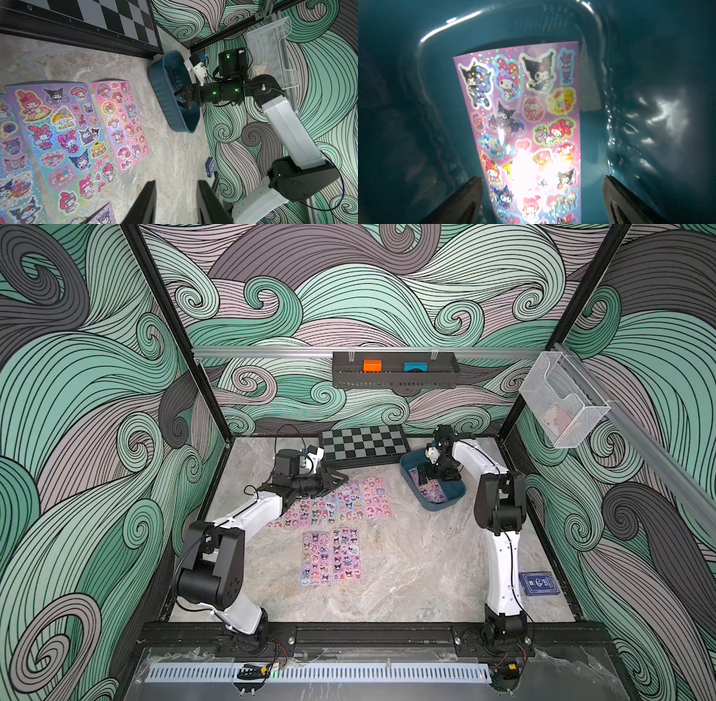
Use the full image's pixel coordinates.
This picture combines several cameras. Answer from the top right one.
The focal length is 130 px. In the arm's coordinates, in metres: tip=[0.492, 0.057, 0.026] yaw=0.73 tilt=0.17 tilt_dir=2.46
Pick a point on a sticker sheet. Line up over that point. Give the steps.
Sticker sheet: at (522, 97)
Where the gripper would land: (541, 167)
Offset right in the picture ≈ -0.014 m
Offset up in the picture ≈ 0.058 m
Picture right, in the arm's axes = (cos(yaw), sin(yaw)) = (cos(0.73), sin(0.73)) = (0.745, 0.667)
Picture up, in the arm's axes = (-sin(yaw), cos(yaw)) = (-0.667, 0.745)
Move = offset right × picture right + offset up × picture up = -0.014 × (0.745, 0.667) + 0.058 × (-0.667, 0.745) = (-0.049, 0.034) m
Target = tip + move = (0.492, 0.057) + (-0.049, 0.034) = (0.443, 0.091) m
Distance to move = √((-0.049)² + 0.034²) = 0.060 m
Lined up before the move (within 0.02 m)? 0.060 ≥ 0.02, so no
